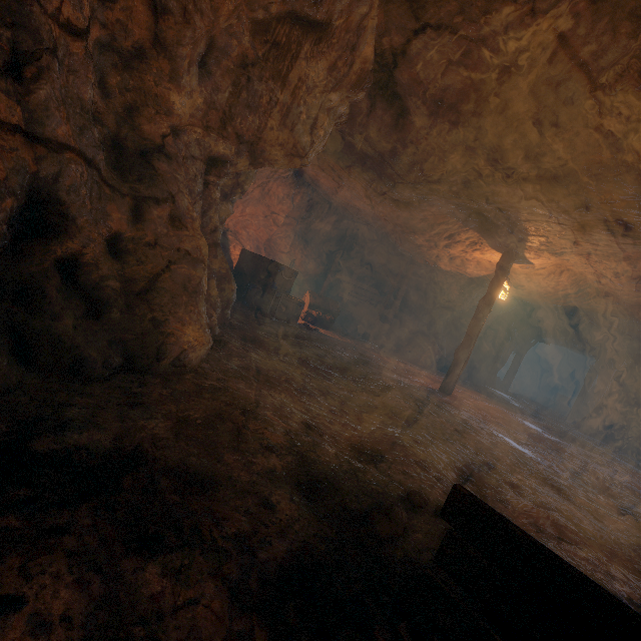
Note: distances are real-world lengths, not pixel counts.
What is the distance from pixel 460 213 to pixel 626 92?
17.0ft

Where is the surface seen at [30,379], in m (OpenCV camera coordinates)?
(-2.15, 0.43, 2.38)

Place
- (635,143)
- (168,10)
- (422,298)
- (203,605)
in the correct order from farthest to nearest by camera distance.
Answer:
1. (422,298)
2. (635,143)
3. (168,10)
4. (203,605)

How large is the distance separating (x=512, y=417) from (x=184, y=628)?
11.4 metres

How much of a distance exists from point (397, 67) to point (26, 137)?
475 centimetres

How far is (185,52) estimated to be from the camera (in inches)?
140

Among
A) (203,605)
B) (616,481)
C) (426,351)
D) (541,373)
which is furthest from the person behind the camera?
(541,373)

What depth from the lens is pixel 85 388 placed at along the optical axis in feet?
8.38

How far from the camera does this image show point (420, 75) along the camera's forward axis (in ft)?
15.2

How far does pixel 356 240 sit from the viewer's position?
16156 millimetres

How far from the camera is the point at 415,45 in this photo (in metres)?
4.22

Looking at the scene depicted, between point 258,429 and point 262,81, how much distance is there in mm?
4624

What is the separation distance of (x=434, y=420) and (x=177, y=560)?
5.27 metres

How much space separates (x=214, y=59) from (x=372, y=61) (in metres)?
2.16

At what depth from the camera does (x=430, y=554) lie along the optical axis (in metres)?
2.20

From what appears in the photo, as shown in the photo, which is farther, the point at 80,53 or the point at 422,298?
the point at 422,298

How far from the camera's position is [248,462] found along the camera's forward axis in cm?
244

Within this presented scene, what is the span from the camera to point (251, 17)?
3.55 m

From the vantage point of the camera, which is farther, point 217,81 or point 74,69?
point 217,81

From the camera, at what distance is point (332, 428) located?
382cm

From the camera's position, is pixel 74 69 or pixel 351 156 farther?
pixel 351 156

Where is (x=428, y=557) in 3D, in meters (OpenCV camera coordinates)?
(0.74, 1.62, 2.19)

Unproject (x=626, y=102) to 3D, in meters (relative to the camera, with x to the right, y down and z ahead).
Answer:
(3.55, -2.52, 3.71)
